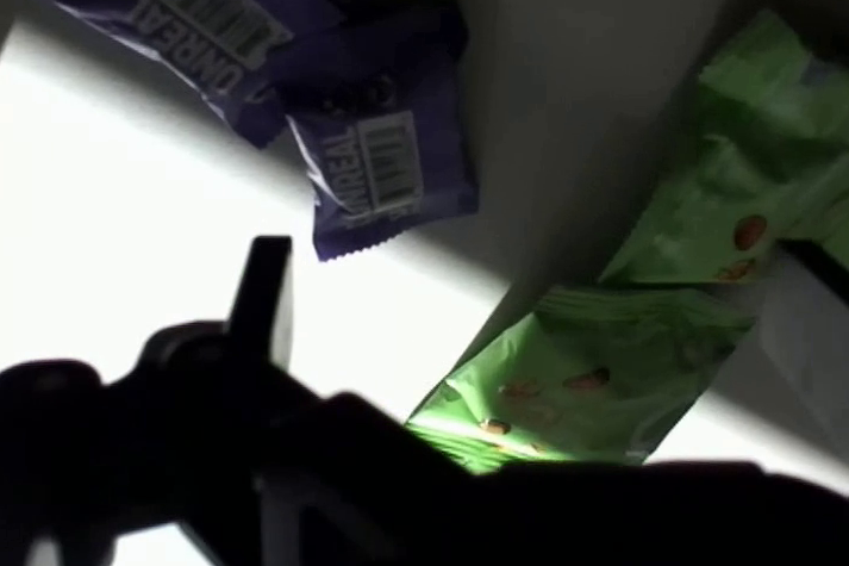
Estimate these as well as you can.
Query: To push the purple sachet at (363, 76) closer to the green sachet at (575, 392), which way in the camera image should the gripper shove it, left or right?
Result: Right
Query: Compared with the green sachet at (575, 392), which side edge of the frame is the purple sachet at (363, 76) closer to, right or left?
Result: Left
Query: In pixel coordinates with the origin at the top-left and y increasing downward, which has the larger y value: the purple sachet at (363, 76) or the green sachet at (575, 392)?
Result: The green sachet
